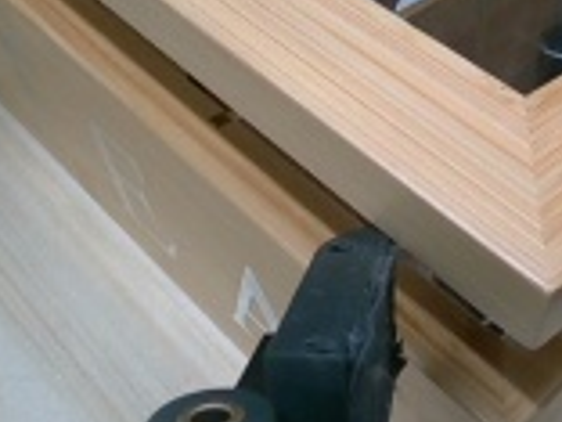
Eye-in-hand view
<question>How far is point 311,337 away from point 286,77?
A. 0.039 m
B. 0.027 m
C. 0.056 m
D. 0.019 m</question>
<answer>A.</answer>
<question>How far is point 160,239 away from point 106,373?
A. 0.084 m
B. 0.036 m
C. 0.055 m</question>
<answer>B.</answer>
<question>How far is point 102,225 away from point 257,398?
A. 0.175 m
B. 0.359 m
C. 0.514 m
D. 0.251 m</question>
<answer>A.</answer>
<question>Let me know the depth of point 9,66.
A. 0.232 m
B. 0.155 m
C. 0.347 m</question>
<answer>A.</answer>
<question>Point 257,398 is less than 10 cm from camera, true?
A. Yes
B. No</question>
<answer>A.</answer>
